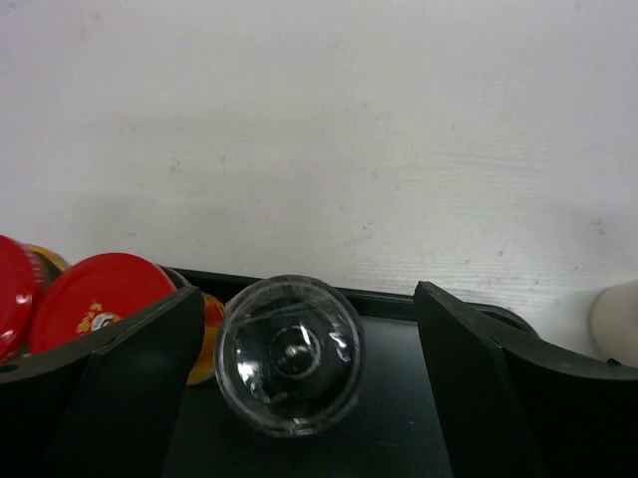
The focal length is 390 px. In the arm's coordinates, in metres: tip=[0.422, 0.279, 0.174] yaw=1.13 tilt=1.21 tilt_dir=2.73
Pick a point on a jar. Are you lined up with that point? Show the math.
Jar: pixel (289, 354)
Spot straight below the gripper: (311, 299)
Gap right in the picture ~ -0.009 m
Gap up in the picture ~ -0.021 m
Picture right, in the arm's axes = (cos(yaw), sin(yaw)) = (cos(1.13), sin(1.13)) = (0.427, 0.904)
Picture up, in the arm's axes = (-sin(yaw), cos(yaw)) = (-0.904, 0.427)
Move = gap right * picture right + gap up * picture up = -0.009 * (0.427, 0.904) + (-0.021) * (-0.904, 0.427) = (0.015, -0.017) m
Goal = tip + move = (0.422, 0.279) + (0.015, -0.017) = (0.437, 0.262) m
Length of the move = sqrt(0.015**2 + (-0.017)**2) = 0.023 m
Lined up (within 0.02 m)? 0.023 >= 0.02, so no
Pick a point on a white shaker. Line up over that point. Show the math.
White shaker: pixel (618, 319)
Spot straight below the gripper: (311, 299)
Gap right in the picture ~ 0.179 m
Gap up in the picture ~ 0.002 m
Picture right, in the arm's axes = (cos(yaw), sin(yaw)) = (cos(1.13), sin(1.13)) = (0.427, 0.904)
Picture up, in the arm's axes = (-sin(yaw), cos(yaw)) = (-0.904, 0.427)
Move = gap right * picture right + gap up * picture up = 0.179 * (0.427, 0.904) + 0.002 * (-0.904, 0.427) = (0.075, 0.163) m
Goal = tip + move = (0.422, 0.279) + (0.075, 0.163) = (0.497, 0.442) m
Length of the move = sqrt(0.075**2 + 0.163**2) = 0.179 m
Lined up before moving (within 0.02 m)? 0.179 >= 0.02, so no
